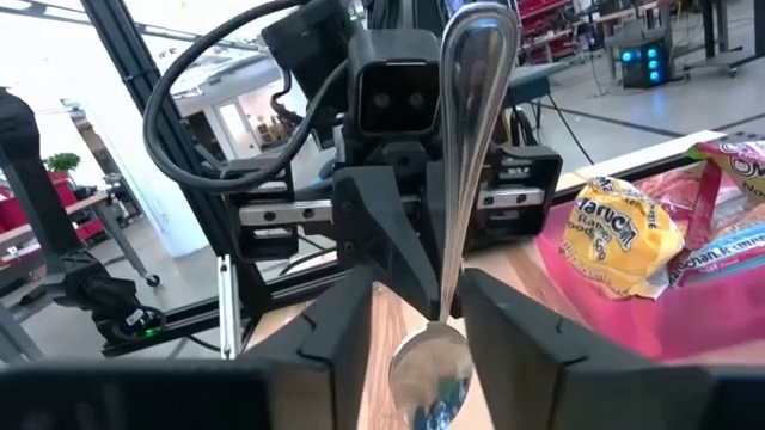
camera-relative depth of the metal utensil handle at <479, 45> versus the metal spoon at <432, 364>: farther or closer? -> Closer
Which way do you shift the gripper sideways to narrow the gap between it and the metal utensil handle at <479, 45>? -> Right
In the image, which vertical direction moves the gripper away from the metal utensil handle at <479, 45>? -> Down
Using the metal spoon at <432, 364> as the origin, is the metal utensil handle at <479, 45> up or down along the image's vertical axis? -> Up
